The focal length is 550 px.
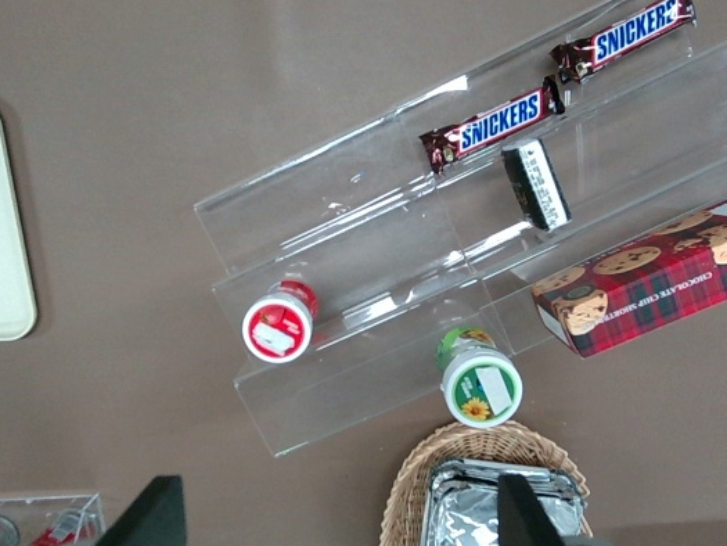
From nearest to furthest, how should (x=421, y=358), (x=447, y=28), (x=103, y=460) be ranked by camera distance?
(x=421, y=358)
(x=447, y=28)
(x=103, y=460)

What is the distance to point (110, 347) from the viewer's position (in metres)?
0.612

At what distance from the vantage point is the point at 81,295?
1.977 feet

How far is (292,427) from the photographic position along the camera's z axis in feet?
1.648

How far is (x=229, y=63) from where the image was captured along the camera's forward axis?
551 millimetres

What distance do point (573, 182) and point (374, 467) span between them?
38.3cm

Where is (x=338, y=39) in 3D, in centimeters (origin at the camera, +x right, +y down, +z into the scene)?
(-2.4, -22.6, 54.3)

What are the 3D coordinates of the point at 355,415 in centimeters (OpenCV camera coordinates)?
(-0.8, 13.1, 50.2)

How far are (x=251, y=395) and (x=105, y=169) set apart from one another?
11.03 inches

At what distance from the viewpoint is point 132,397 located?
623mm

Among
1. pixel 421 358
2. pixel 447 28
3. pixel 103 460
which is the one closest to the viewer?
pixel 421 358

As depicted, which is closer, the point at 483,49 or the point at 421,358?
the point at 421,358

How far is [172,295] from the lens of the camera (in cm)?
59.7

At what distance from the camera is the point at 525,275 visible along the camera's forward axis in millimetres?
558

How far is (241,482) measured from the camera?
2.090 feet

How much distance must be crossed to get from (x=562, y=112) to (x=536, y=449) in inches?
13.68

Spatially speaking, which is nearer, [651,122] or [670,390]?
[651,122]

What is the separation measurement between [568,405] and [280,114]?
0.440 metres

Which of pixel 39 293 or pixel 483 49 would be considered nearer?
pixel 483 49

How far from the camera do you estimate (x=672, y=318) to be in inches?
14.14

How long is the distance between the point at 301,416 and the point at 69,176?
34.2 centimetres

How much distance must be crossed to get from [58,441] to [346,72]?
1.715 ft

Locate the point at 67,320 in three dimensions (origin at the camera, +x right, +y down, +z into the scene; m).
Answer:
(-0.321, 0.052, 0.609)
